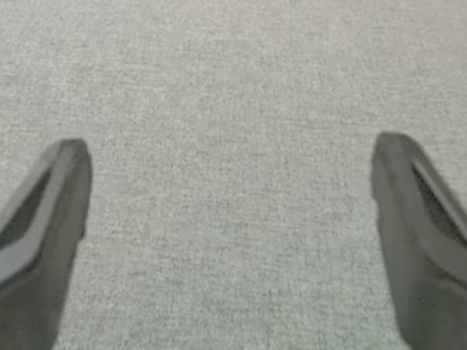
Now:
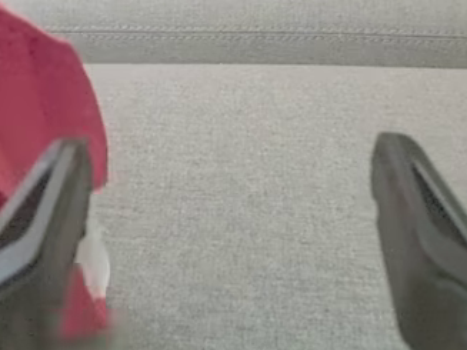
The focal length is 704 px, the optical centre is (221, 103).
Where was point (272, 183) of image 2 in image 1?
[281, 49]
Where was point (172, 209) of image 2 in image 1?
[190, 66]
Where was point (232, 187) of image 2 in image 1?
[245, 51]
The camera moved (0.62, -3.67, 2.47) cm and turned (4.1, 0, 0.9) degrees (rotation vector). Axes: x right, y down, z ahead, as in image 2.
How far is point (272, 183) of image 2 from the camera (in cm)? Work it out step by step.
Same point in image 1: (281, 49)
Lens distortion: small
Corrected for the turn = (281, 49) rotated by (-4.1, 0, -0.9) degrees = (280, 99)
Parallax in y = 99 - 183 = -84 px
Pixels from centre = 99 - 103 = -4 px
Depth = (focal length * move down - pixels from centre * move ahead) / parallax = (704 * (-3.67) - (-4) * 2.47) / (-84) = (-2583.68 - (-9.88)) / (-84) = -2573.8 / (-84) = 30.6 cm
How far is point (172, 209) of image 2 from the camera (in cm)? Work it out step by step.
Same point in image 1: (190, 66)
Lens distortion: small
Corrected for the turn = (190, 66) rotated by (-4.1, 0, -0.9) degrees = (190, 117)
Parallax in y = 117 - 209 = -92 px
Pixels from centre = 117 - 103 = 14 px
Depth = (focal length * move down - pixels from centre * move ahead) / parallax = (704 * (-3.67) - 14 * 2.47) / (-92) = (-2583.68 - 34.58) / (-92) = -2618.26 / (-92) = 28.5 cm
